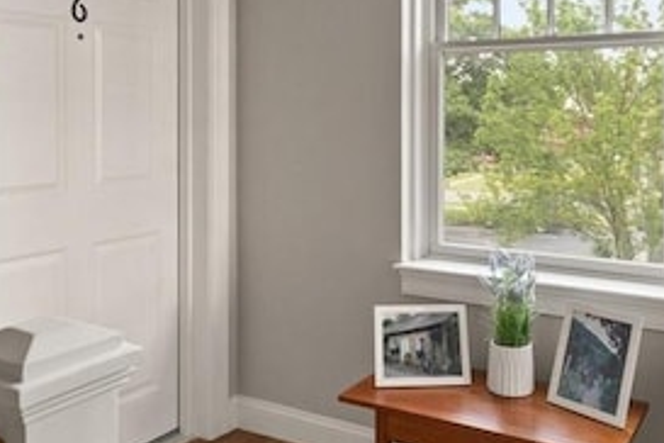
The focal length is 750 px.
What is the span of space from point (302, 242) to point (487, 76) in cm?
93

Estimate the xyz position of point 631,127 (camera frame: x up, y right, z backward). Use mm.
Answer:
(285, 912, -2208)

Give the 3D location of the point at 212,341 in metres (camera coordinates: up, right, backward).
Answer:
(-0.44, -0.44, -3.00)

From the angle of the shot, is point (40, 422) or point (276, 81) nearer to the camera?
point (40, 422)

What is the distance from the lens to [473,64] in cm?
249

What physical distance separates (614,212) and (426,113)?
2.35 ft

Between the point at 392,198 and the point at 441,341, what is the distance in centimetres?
52

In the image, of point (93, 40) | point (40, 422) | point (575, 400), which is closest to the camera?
point (40, 422)

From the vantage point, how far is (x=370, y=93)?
2.61m

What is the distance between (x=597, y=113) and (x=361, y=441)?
55.8 inches

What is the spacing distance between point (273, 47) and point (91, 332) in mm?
2095

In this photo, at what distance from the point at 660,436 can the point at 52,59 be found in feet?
7.07

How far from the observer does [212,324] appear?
117 inches

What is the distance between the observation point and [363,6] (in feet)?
8.45

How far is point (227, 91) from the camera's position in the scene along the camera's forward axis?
9.47ft

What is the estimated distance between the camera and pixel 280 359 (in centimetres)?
299

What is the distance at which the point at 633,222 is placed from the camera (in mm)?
2248

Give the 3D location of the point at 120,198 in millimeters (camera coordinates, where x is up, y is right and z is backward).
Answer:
(93, -725, -2710)

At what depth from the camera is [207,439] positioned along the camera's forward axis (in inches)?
120

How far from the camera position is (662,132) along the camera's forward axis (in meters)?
2.15

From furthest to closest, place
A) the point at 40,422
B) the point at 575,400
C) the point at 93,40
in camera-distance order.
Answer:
1. the point at 93,40
2. the point at 575,400
3. the point at 40,422

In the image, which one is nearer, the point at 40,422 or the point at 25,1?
the point at 40,422

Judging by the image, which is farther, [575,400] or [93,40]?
[93,40]
